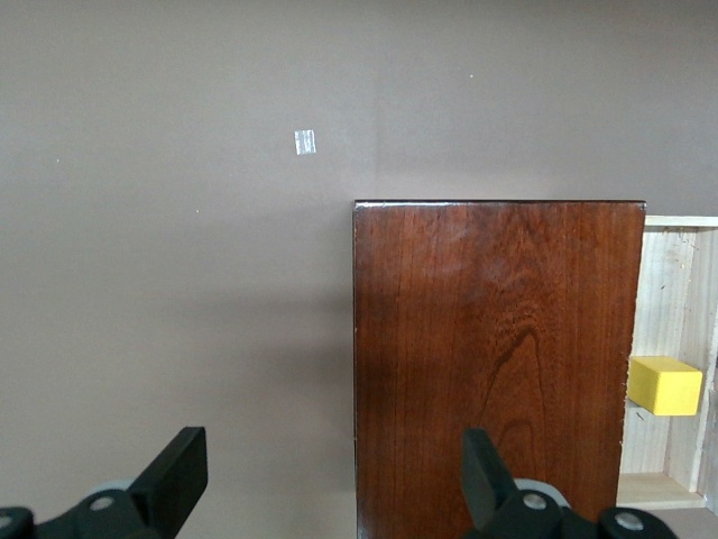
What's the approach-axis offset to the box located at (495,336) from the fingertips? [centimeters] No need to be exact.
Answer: Approximately 23 centimeters.
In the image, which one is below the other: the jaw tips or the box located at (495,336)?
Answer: The jaw tips.
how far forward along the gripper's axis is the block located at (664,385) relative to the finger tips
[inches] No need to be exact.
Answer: Approximately 11 inches.
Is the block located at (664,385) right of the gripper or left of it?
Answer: Right.
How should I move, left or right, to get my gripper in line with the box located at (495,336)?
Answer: Right.
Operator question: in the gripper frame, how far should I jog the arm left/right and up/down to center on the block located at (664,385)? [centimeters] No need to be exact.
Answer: Right by 33 centimeters, down by 8 centimeters.
